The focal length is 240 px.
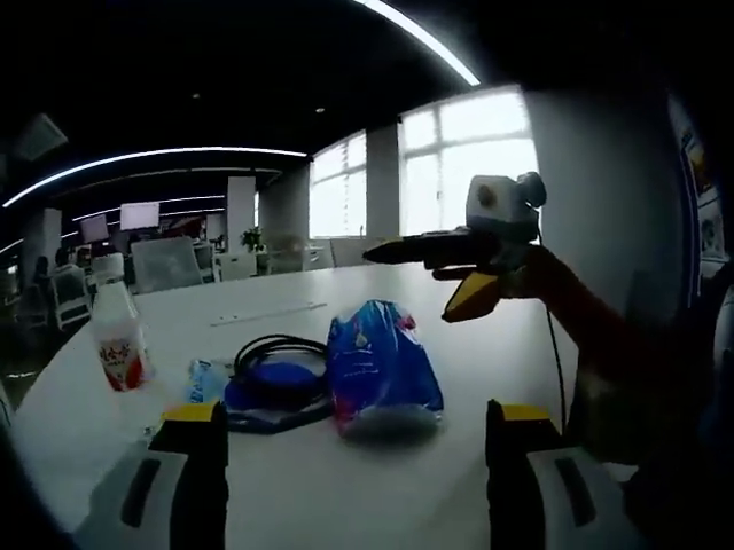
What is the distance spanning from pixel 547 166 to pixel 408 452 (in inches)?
96.46

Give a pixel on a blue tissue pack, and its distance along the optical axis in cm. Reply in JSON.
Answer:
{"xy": [379, 372], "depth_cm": 20.5}

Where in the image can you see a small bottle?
(115, 332)

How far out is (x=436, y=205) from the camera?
8.707ft

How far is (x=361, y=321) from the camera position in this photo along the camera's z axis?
25.7cm

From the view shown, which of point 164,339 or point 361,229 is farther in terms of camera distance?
point 361,229

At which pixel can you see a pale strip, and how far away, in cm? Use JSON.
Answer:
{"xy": [270, 312], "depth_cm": 54.8}

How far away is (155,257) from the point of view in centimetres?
97.5

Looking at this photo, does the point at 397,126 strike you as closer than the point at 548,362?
No

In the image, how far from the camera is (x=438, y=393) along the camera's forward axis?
0.208 m

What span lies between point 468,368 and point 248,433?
0.286 m

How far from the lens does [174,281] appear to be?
3.591ft

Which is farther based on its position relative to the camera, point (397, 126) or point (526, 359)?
point (397, 126)

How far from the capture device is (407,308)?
1.926ft

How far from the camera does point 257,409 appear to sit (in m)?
0.205

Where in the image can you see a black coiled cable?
[275,358]

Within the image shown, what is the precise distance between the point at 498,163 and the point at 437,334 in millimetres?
2377

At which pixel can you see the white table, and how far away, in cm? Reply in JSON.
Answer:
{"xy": [344, 487], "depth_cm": 13.7}

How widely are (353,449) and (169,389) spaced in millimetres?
247

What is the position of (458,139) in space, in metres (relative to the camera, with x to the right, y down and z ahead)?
(1.079, -1.723, 2.222)

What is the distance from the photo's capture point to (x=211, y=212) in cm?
513.4

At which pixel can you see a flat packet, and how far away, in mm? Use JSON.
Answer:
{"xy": [204, 378], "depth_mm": 226}

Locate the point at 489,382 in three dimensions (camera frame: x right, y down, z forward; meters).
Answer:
(0.162, 0.118, 0.267)
